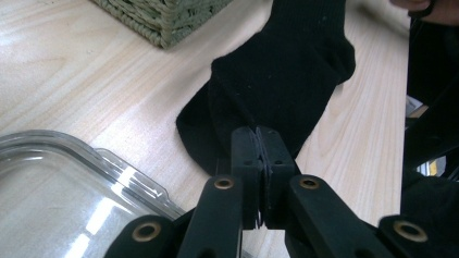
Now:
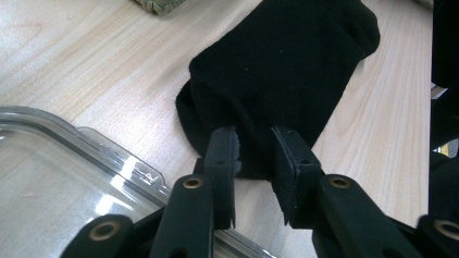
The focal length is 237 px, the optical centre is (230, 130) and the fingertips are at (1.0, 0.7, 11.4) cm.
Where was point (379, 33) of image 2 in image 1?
[354, 62]
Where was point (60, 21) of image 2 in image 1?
[80, 55]
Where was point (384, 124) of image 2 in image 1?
[362, 146]
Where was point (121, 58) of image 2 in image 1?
[131, 87]
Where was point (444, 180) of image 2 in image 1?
[419, 196]
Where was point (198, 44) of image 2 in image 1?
[198, 74]
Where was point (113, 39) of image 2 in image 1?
[125, 71]
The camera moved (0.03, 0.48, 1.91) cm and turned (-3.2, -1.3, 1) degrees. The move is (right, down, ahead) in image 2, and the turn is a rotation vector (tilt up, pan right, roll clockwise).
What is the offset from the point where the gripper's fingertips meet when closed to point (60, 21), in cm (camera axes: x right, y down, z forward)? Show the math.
In image 1: (80, 55)
Lens distortion: small
Without the rotation = (80, 55) rotated by (3.2, 1.3, -1) degrees = (83, 44)
Disparity in x = 83 − 60 = 23 px
Pixels from centre = 83 − 230 = -147 px
Depth = (focal length × move right − pixels from centre × move ahead) / disparity = (237 × 0.03 − (-147) × 1.91) / 23 = (7.11 − (-280.77)) / 23 = 287.88 / 23 = 12.5 cm
Right of the camera ≈ -9.1 cm
Down from the camera ≈ -5.9 cm
Offset = (right, down, depth) − fingertips = (-9.1, -5.9, 12.5) − (1.0, 0.7, 11.4) = (-10.1, -6.6, 1.1) cm
Is that point where the fingertips would close? no
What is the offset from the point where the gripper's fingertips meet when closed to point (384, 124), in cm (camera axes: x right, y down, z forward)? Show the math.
In image 1: (362, 146)
Lens distortion: small
Without the rotation = (362, 146) rotated by (3.2, 1.3, -1) degrees = (369, 130)
Disparity in x = 369 − 384 = -15 px
Pixels from centre = 369 − 230 = 139 px
Depth = (focal length × move right − pixels from centre × move ahead) / disparity = (237 × 0.03 − 139 × 1.91) / (-15) = (7.11 − 265.49) / (-15) = -258.38 / (-15) = 17.2 cm
Right of the camera = (x − centre x) × depth / focal length = (384 − 230) × 17.2 / 237 = 11.2 cm
Down from the camera = (y − centre y) × depth / focal length = (124 − 130) × 17.2 / 237 = -0.4 cm
Offset = (right, down, depth) − fingertips = (11.2, -0.4, 17.2) − (1.0, 0.7, 11.4) = (10.2, -1.1, 5.8) cm
Is that point where the fingertips would close? no
